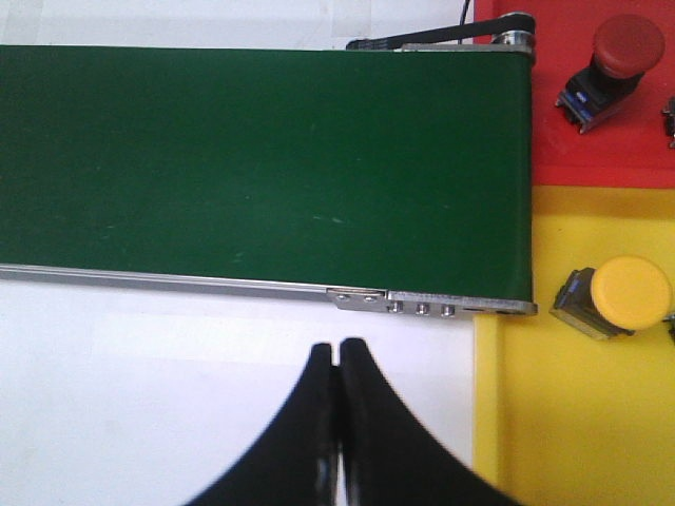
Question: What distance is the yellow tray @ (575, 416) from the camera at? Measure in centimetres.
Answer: 32.0 cm

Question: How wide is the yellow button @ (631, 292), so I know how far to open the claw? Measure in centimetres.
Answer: 3.8 cm

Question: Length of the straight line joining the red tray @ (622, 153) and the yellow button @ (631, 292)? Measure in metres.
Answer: 0.138 m

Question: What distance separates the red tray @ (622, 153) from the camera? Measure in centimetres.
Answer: 35.9 cm

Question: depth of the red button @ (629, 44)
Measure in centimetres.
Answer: 29.4 cm

